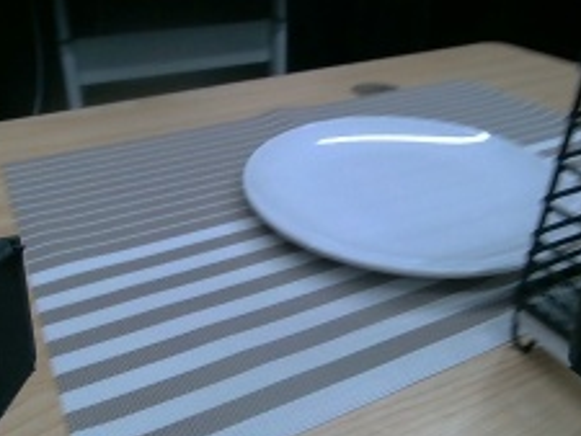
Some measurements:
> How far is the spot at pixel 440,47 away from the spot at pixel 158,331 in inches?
58.4 in
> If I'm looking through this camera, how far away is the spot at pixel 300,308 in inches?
10.8 in
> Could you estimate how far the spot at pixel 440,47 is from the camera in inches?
61.6 in
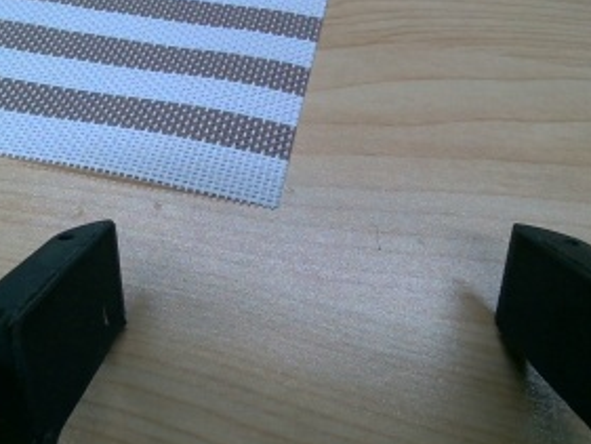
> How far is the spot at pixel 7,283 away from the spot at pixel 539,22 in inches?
6.5 in
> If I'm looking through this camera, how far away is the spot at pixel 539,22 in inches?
5.9 in
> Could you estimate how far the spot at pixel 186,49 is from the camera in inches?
5.4 in
